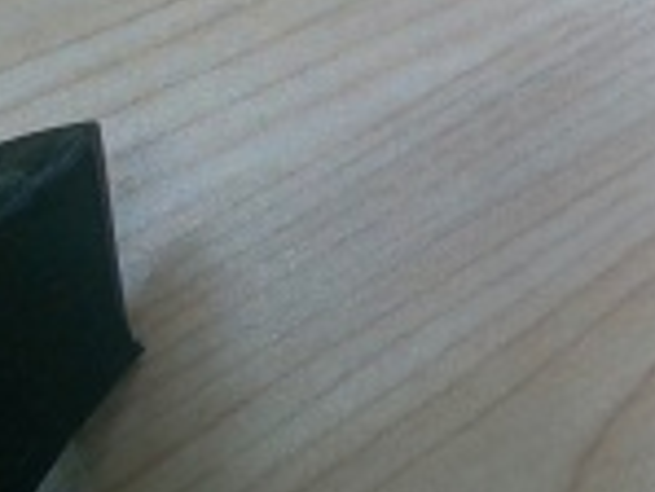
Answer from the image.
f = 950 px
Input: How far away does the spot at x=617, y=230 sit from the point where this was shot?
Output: About 0.10 metres
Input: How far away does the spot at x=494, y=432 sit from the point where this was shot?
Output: About 0.09 metres
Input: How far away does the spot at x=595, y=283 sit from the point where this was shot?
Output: About 0.10 metres
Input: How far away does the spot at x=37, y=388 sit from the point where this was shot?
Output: About 0.08 metres
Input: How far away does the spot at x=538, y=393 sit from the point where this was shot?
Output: About 0.09 metres
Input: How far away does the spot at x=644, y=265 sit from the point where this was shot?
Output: About 0.10 metres
